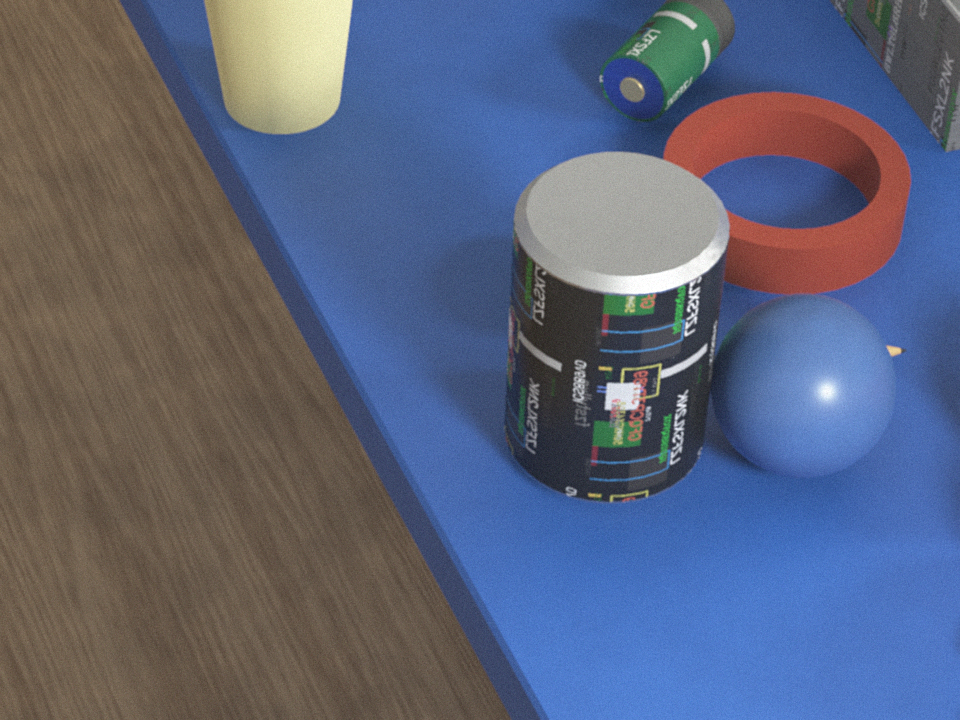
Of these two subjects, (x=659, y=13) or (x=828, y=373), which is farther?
(x=659, y=13)

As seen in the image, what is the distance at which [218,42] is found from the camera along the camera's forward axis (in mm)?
1040

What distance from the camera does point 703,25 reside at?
1.077 metres

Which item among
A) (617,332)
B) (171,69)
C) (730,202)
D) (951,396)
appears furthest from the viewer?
(171,69)

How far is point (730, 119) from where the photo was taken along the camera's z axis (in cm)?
104.1

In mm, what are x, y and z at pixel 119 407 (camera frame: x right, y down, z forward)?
(-272, 36, 1900)

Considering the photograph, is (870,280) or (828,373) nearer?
(828,373)

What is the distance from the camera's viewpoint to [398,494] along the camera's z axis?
0.939 m

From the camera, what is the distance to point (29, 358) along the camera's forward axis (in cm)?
193.6

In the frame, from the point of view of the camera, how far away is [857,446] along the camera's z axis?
2.930 ft

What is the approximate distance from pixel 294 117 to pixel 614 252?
0.253 metres

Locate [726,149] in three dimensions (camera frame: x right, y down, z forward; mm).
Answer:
(103, -88, 1051)

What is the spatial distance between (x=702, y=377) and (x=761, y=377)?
0.81 inches

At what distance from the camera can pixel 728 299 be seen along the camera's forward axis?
995 millimetres

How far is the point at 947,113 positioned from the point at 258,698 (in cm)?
80.5

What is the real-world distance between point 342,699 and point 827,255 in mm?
800

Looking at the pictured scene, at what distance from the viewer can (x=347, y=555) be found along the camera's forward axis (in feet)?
5.898
